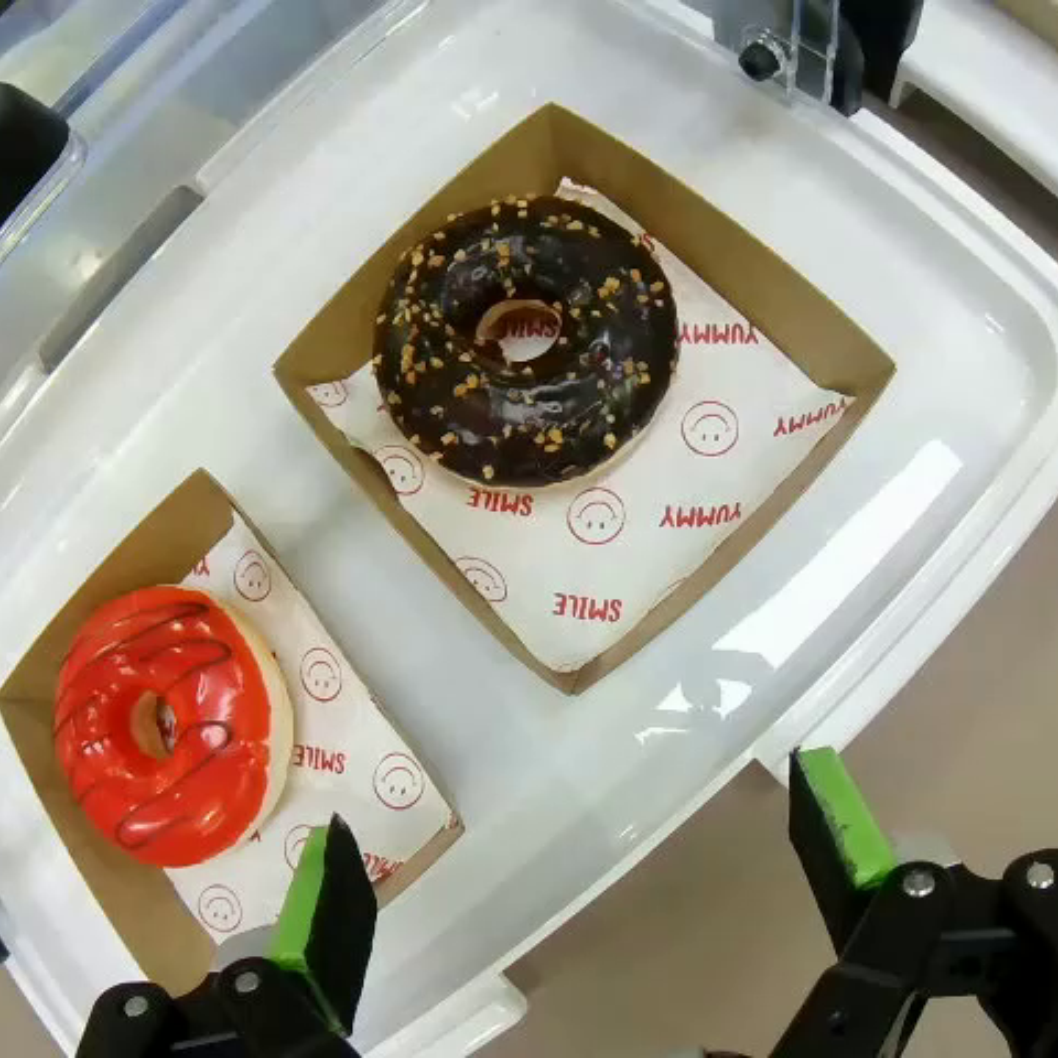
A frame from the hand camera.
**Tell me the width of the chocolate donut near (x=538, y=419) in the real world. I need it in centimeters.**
Maybe 8.9 cm.

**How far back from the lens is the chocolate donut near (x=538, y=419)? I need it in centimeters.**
22.3 cm.

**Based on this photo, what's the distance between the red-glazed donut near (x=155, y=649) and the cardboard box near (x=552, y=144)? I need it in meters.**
I'd say 0.210 m.

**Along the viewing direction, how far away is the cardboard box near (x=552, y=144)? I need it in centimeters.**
24.1 cm.

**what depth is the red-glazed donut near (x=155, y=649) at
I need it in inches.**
Estimated at 9.6 in.

